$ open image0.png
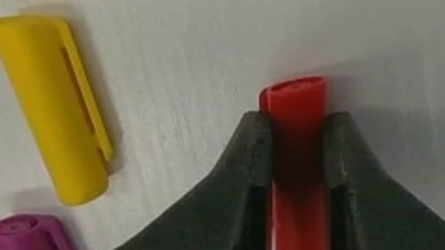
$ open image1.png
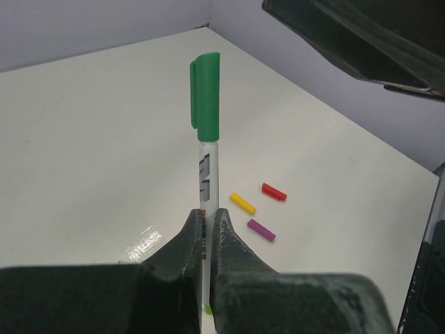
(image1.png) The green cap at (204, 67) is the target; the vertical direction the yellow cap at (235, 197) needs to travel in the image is up.
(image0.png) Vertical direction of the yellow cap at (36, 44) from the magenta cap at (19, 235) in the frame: up
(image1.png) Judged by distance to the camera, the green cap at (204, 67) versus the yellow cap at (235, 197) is closer.
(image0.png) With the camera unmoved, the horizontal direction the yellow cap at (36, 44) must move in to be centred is right.
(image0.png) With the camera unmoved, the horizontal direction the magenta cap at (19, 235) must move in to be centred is right.
